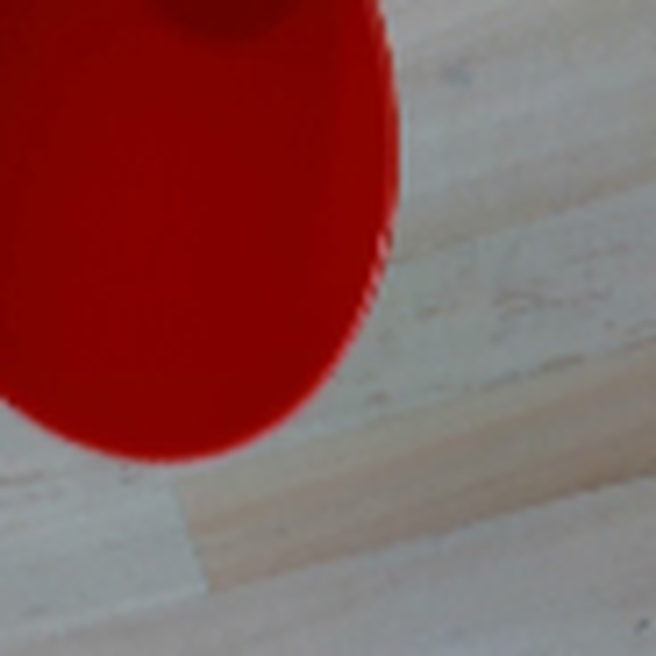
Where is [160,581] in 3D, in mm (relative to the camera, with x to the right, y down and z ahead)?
(-52, 59, 276)

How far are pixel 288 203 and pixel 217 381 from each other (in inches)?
1.16

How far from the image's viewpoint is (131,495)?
0.26 metres

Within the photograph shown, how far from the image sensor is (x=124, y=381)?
6.19 inches

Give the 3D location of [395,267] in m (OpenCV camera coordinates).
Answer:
(0.018, -0.012, 0.228)

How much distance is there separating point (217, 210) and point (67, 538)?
129 mm

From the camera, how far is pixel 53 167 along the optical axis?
0.17 metres

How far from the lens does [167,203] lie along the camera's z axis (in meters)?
0.18

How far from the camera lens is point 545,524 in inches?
10.31

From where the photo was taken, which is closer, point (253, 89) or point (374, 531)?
point (253, 89)

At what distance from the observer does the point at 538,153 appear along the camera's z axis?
0.701 ft

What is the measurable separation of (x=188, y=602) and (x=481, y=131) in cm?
14.6

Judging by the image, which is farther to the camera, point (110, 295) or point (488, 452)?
point (488, 452)

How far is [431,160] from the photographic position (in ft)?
0.71

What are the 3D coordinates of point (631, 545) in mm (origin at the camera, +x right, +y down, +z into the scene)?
(93, 50, 265)

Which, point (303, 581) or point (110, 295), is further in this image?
point (303, 581)

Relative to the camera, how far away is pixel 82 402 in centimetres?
15.4

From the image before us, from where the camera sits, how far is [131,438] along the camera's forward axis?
15.2 cm

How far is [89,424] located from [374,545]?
5.22 inches

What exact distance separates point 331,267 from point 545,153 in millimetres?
86

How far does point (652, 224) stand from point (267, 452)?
115mm
